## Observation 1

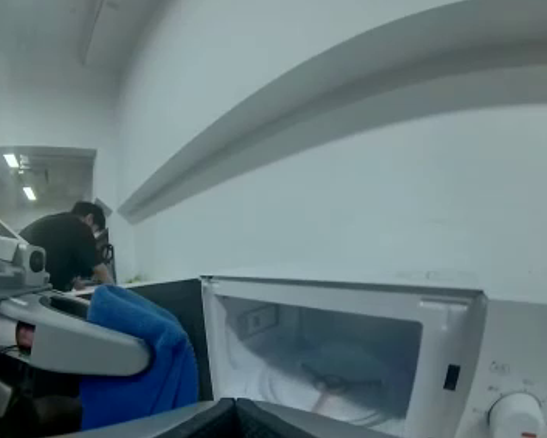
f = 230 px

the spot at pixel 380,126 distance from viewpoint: 62 cm.
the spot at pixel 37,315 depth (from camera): 8 cm.
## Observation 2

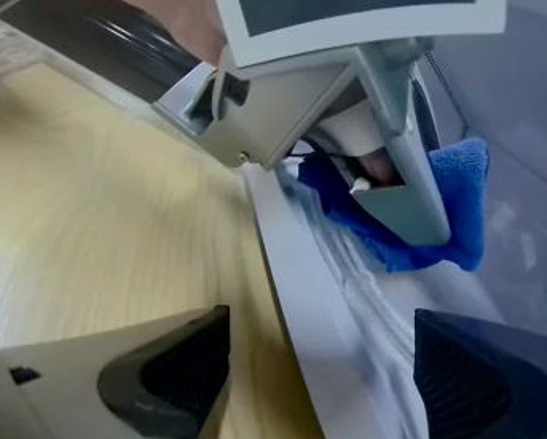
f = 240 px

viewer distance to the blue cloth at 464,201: 11 cm.
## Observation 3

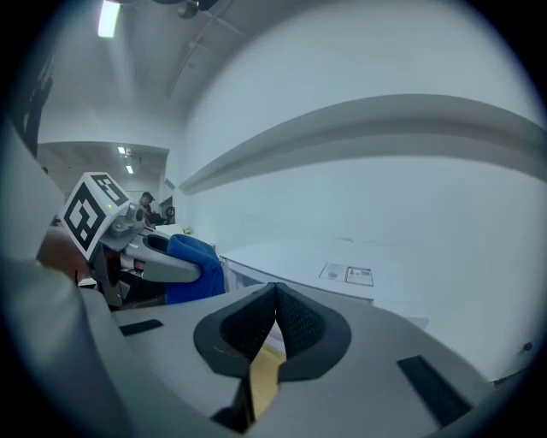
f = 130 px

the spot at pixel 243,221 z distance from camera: 95 cm.
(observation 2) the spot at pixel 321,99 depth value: 7 cm.
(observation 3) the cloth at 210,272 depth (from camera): 17 cm.
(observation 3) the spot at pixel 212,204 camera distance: 127 cm.
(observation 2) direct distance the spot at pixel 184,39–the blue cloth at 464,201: 17 cm.
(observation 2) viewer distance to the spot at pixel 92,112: 16 cm.
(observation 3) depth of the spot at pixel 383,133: 39 cm.
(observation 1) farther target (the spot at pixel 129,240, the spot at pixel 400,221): The spot at pixel 129,240.
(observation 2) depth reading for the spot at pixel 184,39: 9 cm.
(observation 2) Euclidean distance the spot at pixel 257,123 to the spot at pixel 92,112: 16 cm.
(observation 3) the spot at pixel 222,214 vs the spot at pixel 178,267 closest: The spot at pixel 178,267.
